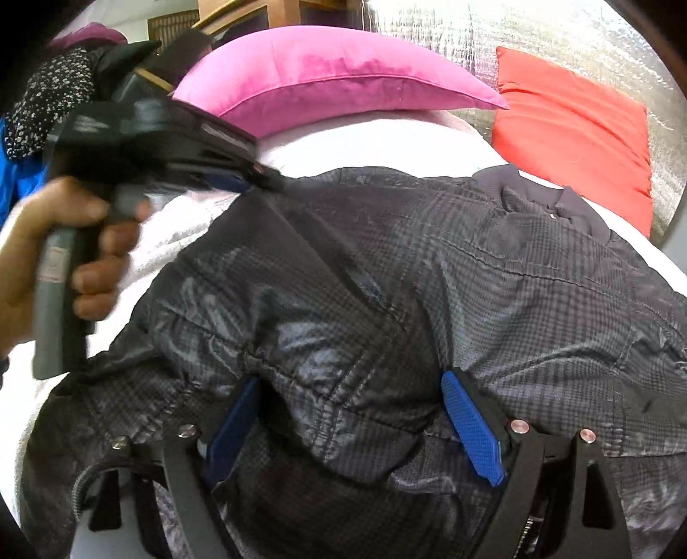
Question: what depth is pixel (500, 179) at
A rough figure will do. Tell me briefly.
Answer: Estimated at 226 mm.

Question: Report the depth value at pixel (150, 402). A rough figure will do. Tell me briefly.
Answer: Roughly 98 mm from the viewpoint.

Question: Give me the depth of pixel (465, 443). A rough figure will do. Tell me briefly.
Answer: Close to 80 mm.

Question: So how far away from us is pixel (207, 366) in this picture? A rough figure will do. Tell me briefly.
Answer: Looks like 108 mm.

